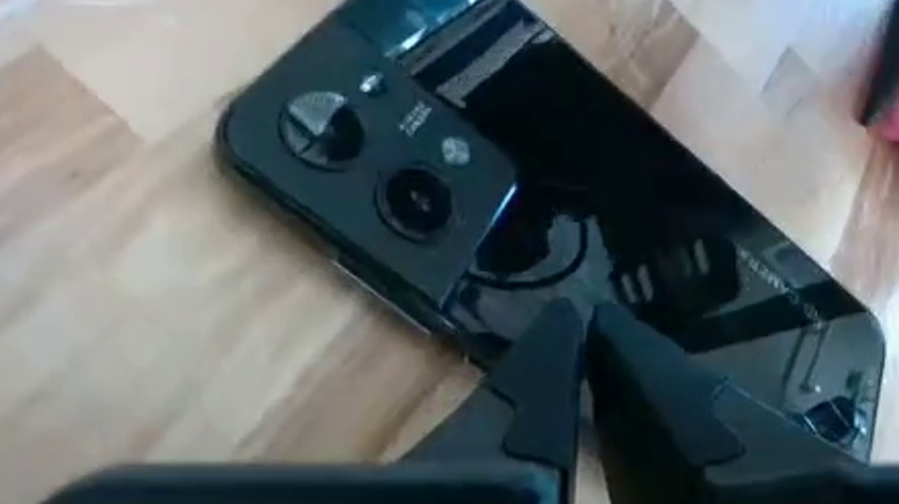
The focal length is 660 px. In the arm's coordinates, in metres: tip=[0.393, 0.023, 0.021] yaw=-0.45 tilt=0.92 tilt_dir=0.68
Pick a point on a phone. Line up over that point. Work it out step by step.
Phone: pixel (544, 256)
Where the gripper would land: (532, 361)
Gap right in the image ≈ -0.003 m
Gap up in the image ≈ 0.017 m
Image right, in the arm's axes = (cos(yaw), sin(yaw)) = (cos(-0.45), sin(-0.45)) = (0.900, -0.435)
Image up, in the arm's axes = (-sin(yaw), cos(yaw)) = (0.435, 0.900)
Move = gap right × image right + gap up × image up = -0.003 × (0.900, -0.435) + 0.017 × (0.435, 0.900) = (0.005, 0.017) m
Target = tip + move = (0.393, 0.023) + (0.005, 0.017) = (0.398, 0.040) m
Distance to move = √(0.005² + 0.017²) = 0.018 m
Lined up before moving (within 0.02 m)? 0.018 < 0.02, so yes
